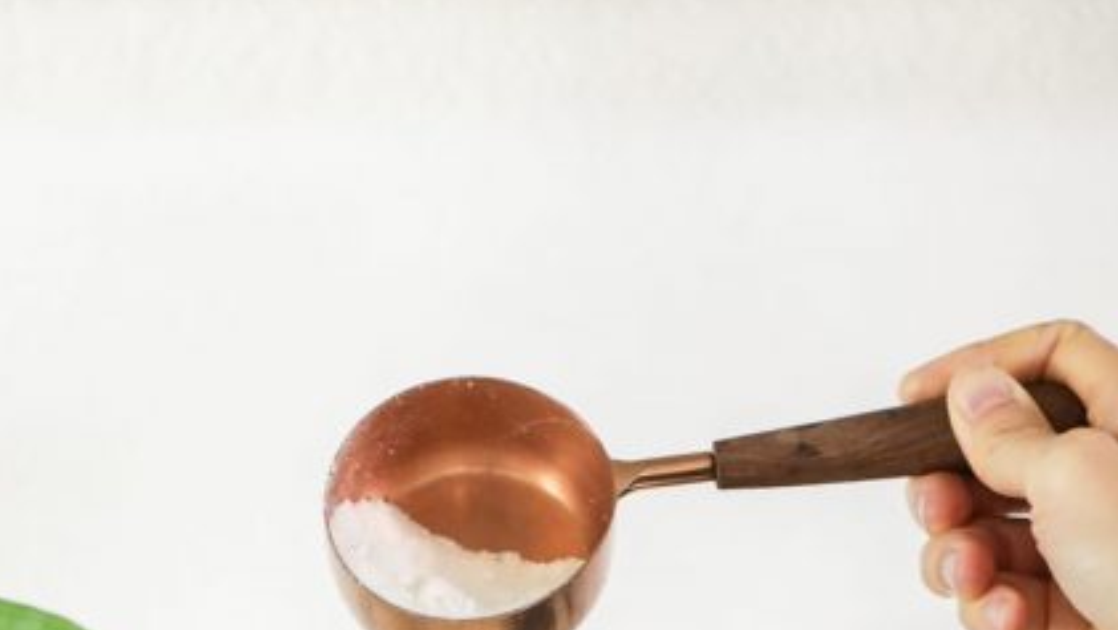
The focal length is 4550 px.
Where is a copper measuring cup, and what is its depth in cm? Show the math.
Pixel: (574, 493)
Edge pixels: (330, 535), (1082, 410)
Apparent span = sqrt((1082 - 330)^2 + (535 - 410)^2) = 762 px
Physical span ≈ 18.7 cm
Depth = focal length * physical span / apparent span = 4550 * 18.7 / 762 = 111.7 cm
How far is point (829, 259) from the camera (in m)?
1.281
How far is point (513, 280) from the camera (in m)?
1.282
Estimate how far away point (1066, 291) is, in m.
1.279
